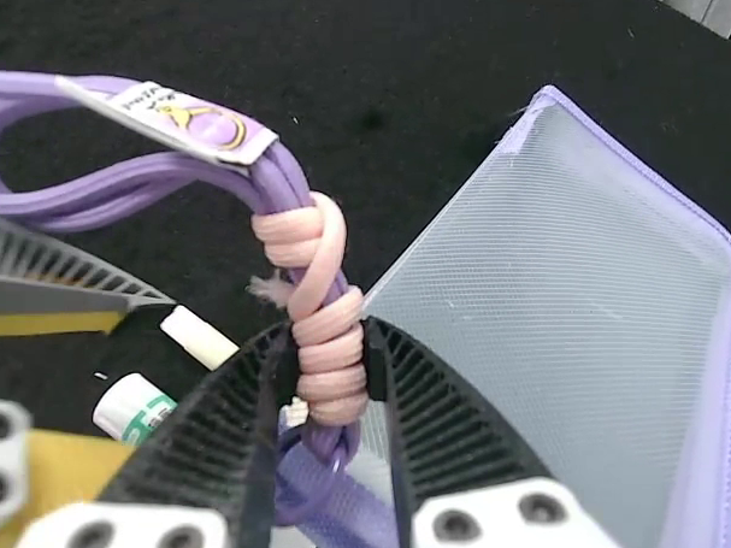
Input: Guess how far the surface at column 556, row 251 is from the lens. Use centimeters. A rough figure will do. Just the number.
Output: 25
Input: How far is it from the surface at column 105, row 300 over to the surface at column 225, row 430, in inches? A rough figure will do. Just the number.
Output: 3
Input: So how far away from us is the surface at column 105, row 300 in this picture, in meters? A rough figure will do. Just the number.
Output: 0.16
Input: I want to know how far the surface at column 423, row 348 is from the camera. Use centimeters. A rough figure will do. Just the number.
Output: 11
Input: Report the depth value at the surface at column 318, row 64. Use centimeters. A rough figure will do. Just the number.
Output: 28
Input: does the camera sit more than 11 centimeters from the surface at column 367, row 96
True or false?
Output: True
